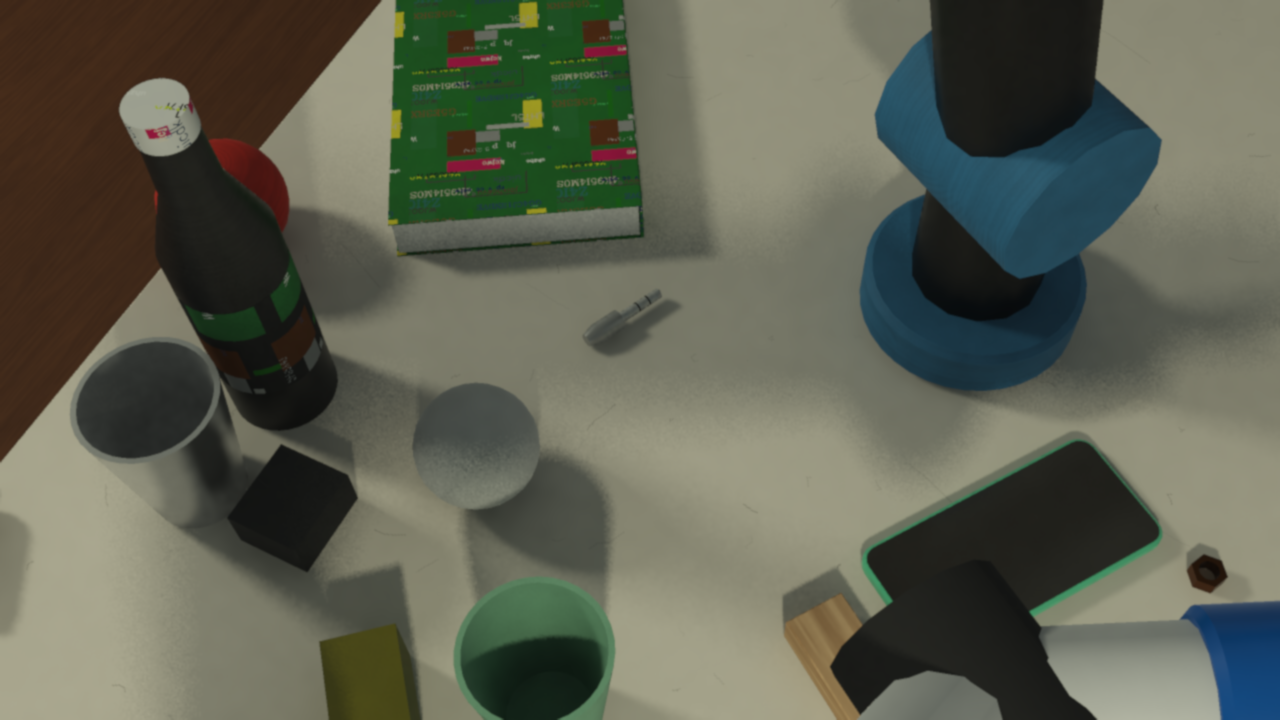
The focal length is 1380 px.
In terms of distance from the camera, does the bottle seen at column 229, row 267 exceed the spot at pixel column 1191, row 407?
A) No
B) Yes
A) No
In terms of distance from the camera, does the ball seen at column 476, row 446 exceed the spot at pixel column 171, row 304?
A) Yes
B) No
B) No
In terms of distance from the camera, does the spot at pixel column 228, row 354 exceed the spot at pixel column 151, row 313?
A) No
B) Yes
A) No
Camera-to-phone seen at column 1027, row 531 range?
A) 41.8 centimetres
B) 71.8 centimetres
B) 71.8 centimetres
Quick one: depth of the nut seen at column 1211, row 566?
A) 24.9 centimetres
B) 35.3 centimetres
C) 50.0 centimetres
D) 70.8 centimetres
D) 70.8 centimetres
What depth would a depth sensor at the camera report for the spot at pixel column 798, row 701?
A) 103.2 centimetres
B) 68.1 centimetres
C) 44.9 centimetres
B) 68.1 centimetres
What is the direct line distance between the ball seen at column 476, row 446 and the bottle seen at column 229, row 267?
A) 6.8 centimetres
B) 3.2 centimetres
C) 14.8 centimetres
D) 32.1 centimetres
C) 14.8 centimetres
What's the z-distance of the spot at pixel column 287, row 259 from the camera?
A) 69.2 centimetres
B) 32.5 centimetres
A) 69.2 centimetres
